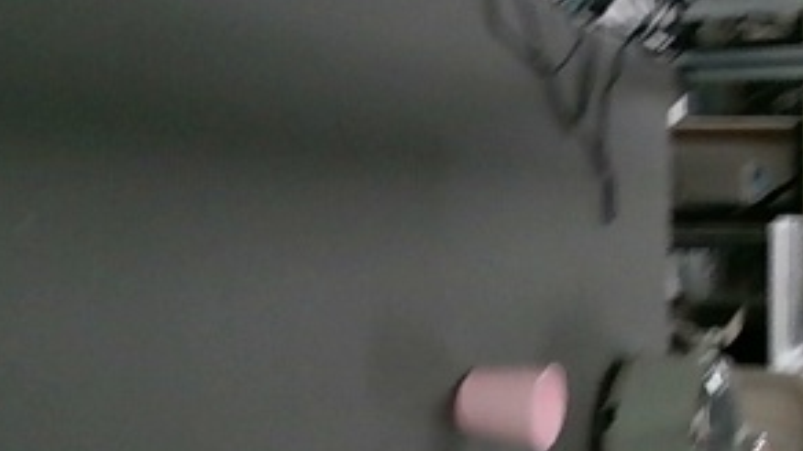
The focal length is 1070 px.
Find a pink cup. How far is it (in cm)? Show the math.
Position in the image: (512, 405)
Edges: (455, 409), (565, 409)
Size in pixels = 565 - 455 = 110 px
Actual size ≈ 10.5 cm
Distance = focal length · actual size / size in pixels = 1070 · 10.5 / 110 = 102.1 cm
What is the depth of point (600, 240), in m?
1.375
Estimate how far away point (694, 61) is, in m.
1.644
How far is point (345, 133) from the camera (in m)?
0.828
